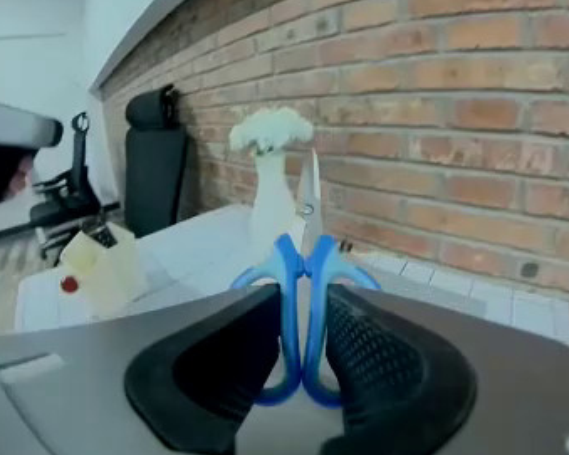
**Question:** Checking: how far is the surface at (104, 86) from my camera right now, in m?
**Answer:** It's about 1.994 m away.

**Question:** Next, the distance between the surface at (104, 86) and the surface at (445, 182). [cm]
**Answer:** Somewhere around 294.6 cm.

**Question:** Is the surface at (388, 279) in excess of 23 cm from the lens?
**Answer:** yes

